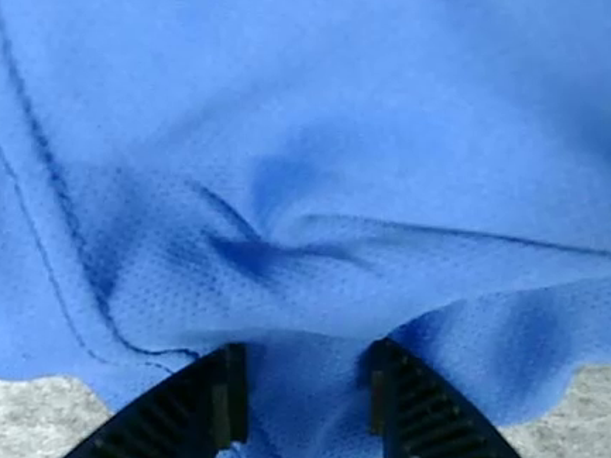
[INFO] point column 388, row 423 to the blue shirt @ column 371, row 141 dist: 4.5 centimeters
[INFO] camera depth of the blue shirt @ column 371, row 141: 10.2 centimeters
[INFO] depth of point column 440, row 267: 10.7 centimeters
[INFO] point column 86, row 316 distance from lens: 11.1 centimeters
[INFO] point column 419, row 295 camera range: 11.0 centimeters
